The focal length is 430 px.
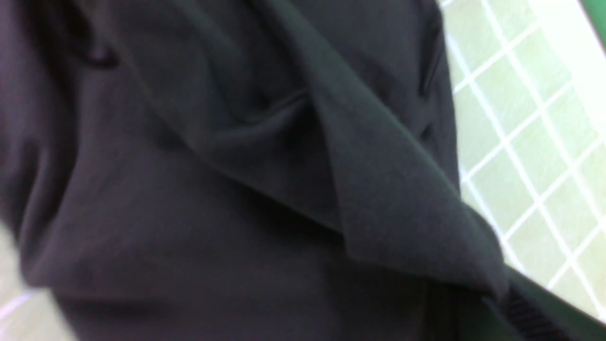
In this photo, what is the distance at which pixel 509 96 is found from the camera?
0.30 m

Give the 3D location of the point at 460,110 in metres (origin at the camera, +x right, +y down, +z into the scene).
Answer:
(0.099, -0.045, 0.287)

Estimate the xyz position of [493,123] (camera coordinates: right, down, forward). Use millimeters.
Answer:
(124, -37, 296)

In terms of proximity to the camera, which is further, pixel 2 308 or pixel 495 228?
pixel 495 228

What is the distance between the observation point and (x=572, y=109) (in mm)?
324

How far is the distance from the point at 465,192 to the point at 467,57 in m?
0.09

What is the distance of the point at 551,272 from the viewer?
0.31 m

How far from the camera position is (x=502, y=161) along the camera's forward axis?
297mm

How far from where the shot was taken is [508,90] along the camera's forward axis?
302mm

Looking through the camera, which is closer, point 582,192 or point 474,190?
point 474,190

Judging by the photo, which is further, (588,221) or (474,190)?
(588,221)

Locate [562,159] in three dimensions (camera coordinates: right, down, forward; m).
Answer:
(0.184, -0.014, 0.317)

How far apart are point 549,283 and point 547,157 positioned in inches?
3.55

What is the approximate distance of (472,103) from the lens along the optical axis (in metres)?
0.29

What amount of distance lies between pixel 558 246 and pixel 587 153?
0.249 ft

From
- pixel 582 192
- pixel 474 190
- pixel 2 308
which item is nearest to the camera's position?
pixel 2 308

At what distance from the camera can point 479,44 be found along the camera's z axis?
0.29m

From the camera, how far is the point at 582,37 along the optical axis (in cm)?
32.9

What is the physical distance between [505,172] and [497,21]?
10.6 centimetres

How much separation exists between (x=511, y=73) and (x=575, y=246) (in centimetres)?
13.5

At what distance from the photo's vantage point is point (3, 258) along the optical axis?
19.2 cm

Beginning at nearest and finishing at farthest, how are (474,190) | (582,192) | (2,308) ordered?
(2,308)
(474,190)
(582,192)

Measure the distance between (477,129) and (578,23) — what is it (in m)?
0.13
